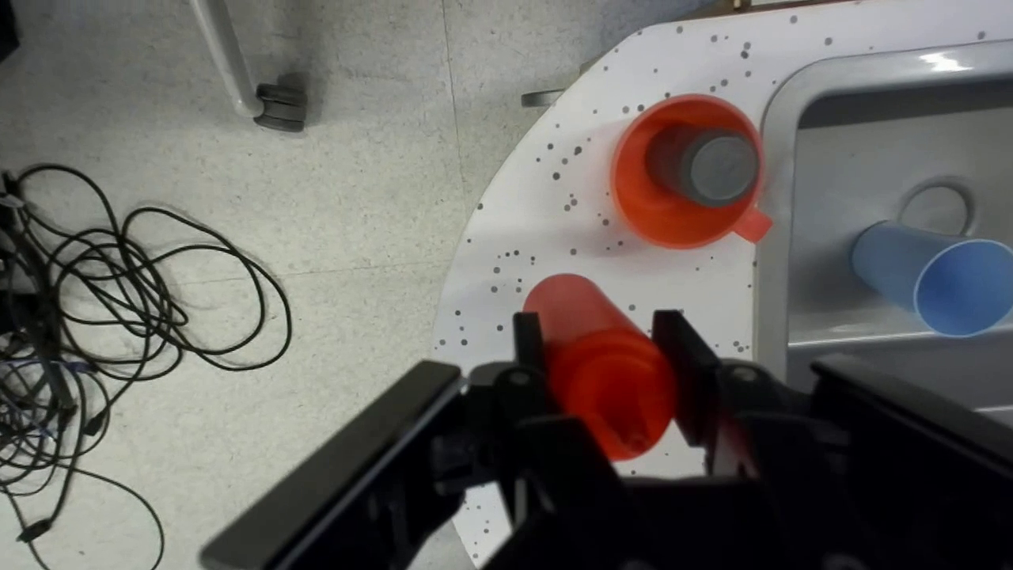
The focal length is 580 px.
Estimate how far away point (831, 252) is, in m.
0.33
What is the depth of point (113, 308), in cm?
88.0
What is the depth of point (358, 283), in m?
0.86
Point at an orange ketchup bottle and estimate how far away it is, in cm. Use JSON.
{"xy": [612, 381], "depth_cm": 13.6}
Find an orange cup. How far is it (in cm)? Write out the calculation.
Location: (662, 214)
Edges: (686, 96), (686, 248)
Size in the image = 248 - 96 = 152 px
Real size ≈ 5.6 cm
Depth = focal length · real size / size in the image = 580 · 5.6 / 152 = 21.4 cm
